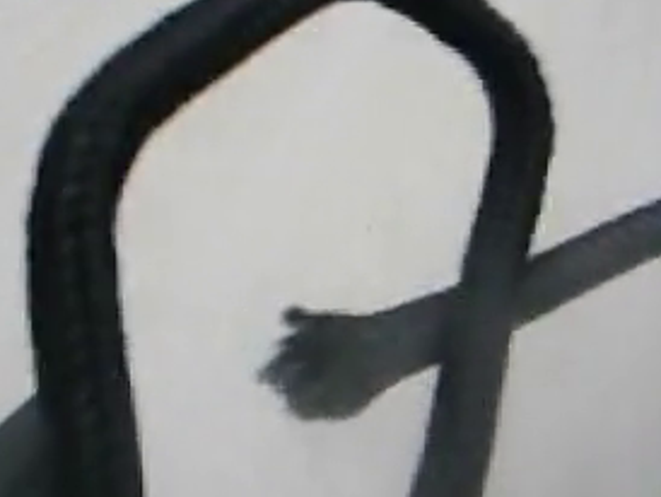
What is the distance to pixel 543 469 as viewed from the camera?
383 millimetres

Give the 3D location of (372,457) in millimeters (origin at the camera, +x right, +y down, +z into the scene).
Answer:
(13, 63, 362)

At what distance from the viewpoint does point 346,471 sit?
35.5 cm

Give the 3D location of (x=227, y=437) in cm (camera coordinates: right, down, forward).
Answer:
(-2.9, 5.4, 34.9)

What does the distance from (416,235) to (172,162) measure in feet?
0.314

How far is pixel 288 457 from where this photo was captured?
0.351m

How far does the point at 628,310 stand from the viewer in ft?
1.527

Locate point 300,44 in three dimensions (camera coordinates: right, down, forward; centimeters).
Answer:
(-1.4, -9.2, 53.2)

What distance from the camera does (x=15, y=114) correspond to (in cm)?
42.5

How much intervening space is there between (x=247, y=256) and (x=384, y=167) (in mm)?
94

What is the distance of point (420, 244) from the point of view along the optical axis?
451mm

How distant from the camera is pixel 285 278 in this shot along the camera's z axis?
1.342 ft

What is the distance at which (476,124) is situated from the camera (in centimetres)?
53.4

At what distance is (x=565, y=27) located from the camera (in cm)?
64.7

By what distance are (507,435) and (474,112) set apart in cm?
19.5
